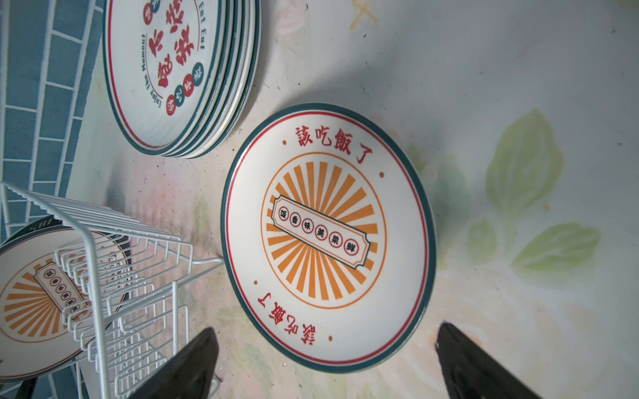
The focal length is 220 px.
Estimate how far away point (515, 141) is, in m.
0.125
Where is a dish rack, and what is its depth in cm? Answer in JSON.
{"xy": [125, 259], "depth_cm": 35.2}
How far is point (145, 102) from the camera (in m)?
0.241
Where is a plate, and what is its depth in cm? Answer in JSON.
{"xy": [327, 208], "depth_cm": 16.8}
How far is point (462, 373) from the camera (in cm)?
7.8
